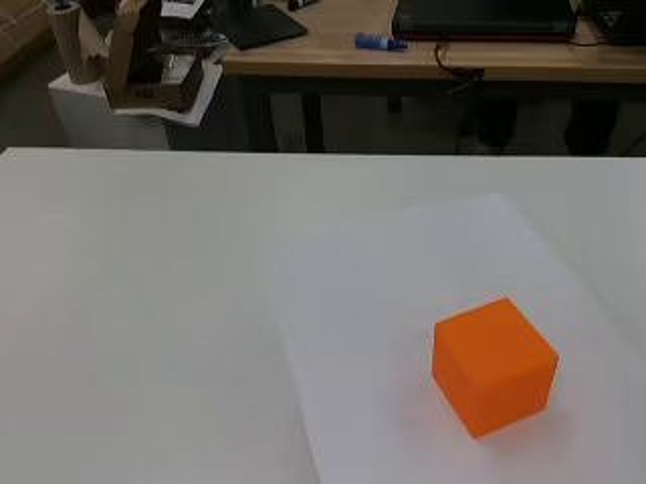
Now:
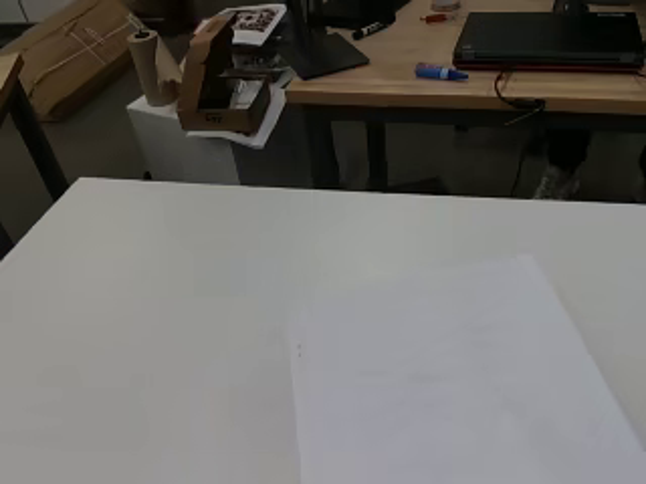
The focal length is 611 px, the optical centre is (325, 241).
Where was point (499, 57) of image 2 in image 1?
[437, 27]
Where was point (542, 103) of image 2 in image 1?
[481, 72]
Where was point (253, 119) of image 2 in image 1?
[186, 96]
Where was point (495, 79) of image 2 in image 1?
[435, 49]
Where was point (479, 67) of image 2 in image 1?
[418, 37]
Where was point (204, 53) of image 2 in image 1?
[133, 23]
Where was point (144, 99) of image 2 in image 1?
[67, 77]
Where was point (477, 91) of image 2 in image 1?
[418, 61]
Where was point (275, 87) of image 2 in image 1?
[207, 63]
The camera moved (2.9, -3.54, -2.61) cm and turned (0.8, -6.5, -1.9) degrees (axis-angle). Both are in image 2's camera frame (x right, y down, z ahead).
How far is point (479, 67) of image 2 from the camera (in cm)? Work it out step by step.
In image 1: (418, 37)
Lens distortion: small
Without the rotation = (418, 37) rotated by (-0.8, 6.5, 1.9) degrees = (497, 46)
Parallax in y = 46 - 67 = -21 px
Pixels from centre = 46 - 241 = -195 px
Depth = (focal length × move down - pixels from centre × move ahead) / parallax = (611 × (-3.54) - (-195) × (-2.61)) / (-21) = (-2162.94 - 508.95) / (-21) = -2671.89 / (-21) = 127.2 cm
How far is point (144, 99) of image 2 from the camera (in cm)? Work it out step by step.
In image 1: (67, 77)
Lens distortion: small
Without the rotation = (67, 77) rotated by (-0.8, 6.5, 1.9) degrees = (151, 85)
Parallax in y = 85 - 99 = -14 px
Pixels from centre = 85 - 241 = -156 px
Depth = (focal length × move down - pixels from centre × move ahead) / parallax = (611 × (-3.54) - (-156) × (-2.61)) / (-14) = (-2162.94 - 407.16) / (-14) = -2570.1 / (-14) = 183.6 cm
